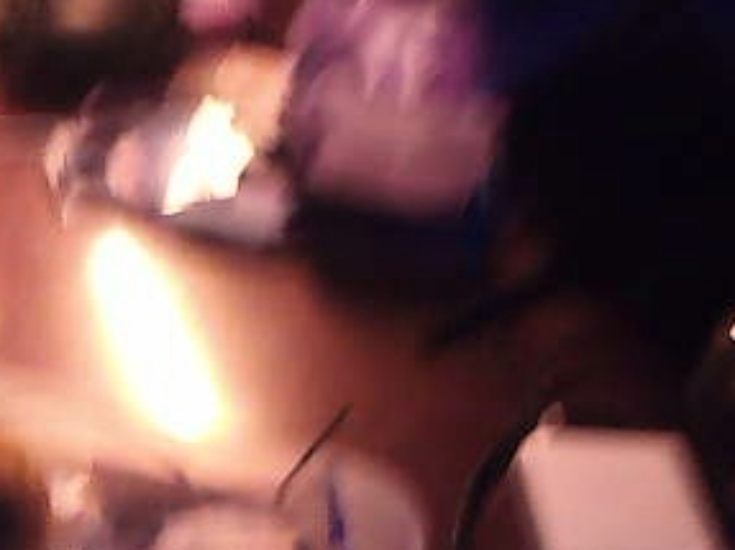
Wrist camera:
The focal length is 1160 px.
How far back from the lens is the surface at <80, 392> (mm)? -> 550 mm.
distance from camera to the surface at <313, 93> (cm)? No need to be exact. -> 67 cm.
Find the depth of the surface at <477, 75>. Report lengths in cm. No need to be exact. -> 71 cm.
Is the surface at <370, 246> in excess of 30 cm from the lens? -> Yes.
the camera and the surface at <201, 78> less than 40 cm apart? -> No.
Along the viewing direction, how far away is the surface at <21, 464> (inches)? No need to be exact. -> 15 in.
